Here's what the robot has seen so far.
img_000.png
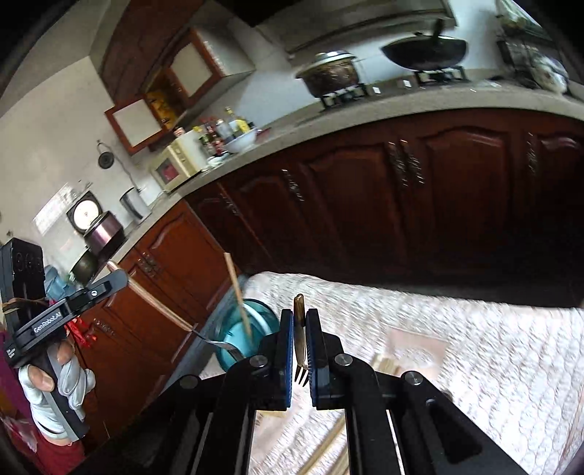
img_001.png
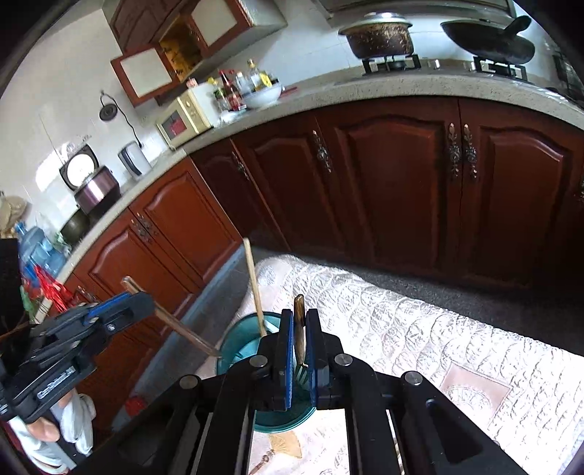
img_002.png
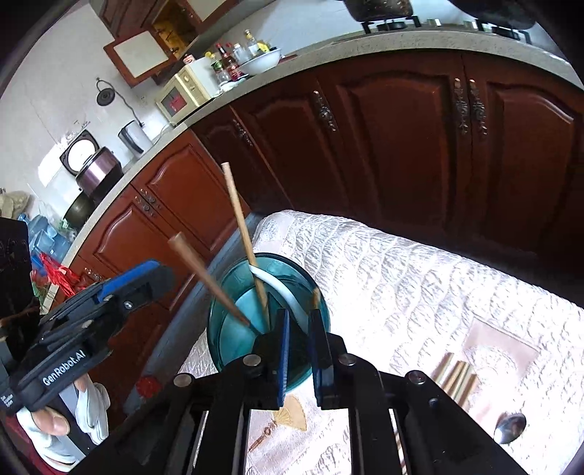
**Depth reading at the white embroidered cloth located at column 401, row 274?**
I'd estimate 239 millimeters.

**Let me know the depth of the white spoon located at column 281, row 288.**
It's 199 millimeters away.

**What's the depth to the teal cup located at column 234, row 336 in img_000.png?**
Roughly 362 millimeters from the viewpoint.

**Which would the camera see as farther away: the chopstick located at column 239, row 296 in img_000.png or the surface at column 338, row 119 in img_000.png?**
The surface at column 338, row 119 in img_000.png is farther.

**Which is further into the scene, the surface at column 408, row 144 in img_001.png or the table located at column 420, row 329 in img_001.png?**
The surface at column 408, row 144 in img_001.png lies farther out.

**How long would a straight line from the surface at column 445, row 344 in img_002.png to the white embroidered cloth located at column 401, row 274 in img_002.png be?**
Just about 98 millimeters.

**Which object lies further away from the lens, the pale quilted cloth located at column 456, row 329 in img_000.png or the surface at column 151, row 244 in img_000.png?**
The surface at column 151, row 244 in img_000.png is the more distant one.

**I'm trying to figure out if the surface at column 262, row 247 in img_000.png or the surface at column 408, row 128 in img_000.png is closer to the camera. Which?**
That would be the surface at column 408, row 128 in img_000.png.

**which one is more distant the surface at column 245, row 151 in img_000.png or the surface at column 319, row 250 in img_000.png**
The surface at column 319, row 250 in img_000.png, it's more distant.

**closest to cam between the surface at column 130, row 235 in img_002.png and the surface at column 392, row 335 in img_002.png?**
The surface at column 392, row 335 in img_002.png is closer.

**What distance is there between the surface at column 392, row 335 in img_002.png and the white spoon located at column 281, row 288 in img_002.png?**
Approximately 148 millimeters.

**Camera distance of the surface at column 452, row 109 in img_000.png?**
Its depth is about 372 millimeters.

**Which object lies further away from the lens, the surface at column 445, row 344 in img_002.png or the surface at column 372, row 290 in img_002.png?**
I think the surface at column 372, row 290 in img_002.png.

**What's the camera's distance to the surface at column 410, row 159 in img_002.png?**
558 millimeters.

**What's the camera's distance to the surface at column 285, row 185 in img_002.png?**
Estimated at 1011 millimeters.

